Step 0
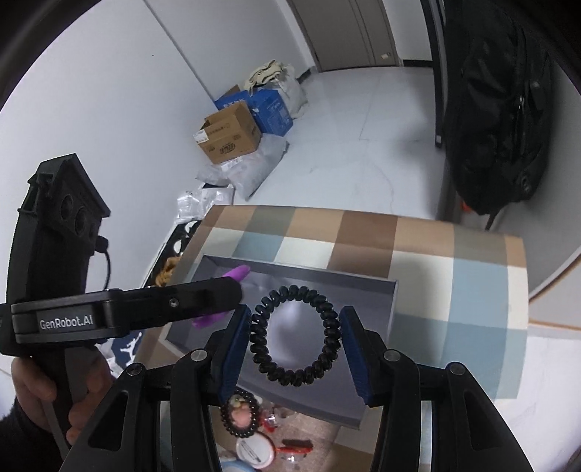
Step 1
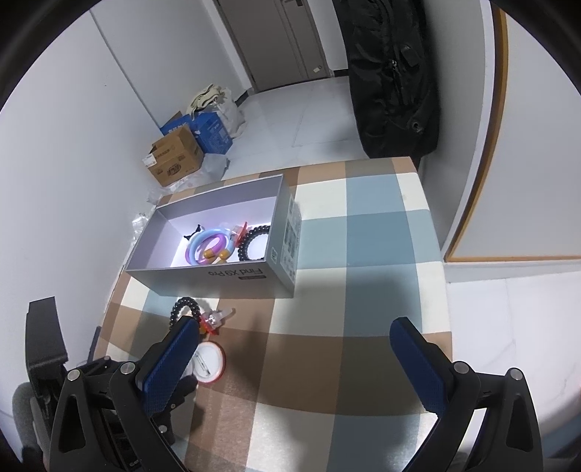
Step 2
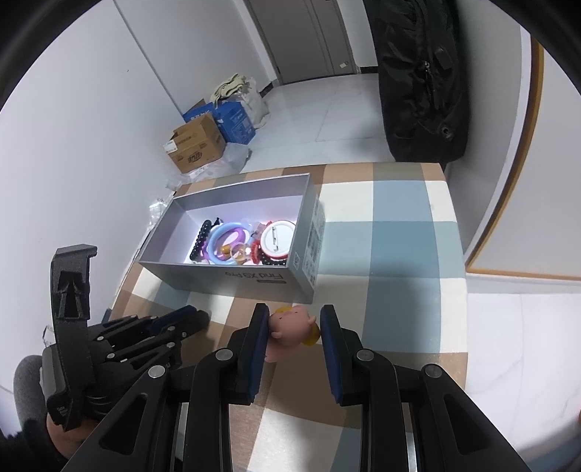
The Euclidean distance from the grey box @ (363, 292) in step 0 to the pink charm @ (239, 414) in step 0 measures 0.152 meters.
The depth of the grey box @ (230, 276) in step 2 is 0.176 meters.
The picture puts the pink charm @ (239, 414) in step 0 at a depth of 0.151 meters.
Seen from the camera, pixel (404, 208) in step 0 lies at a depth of 0.725 meters.
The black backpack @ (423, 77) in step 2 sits 0.250 meters from the camera.
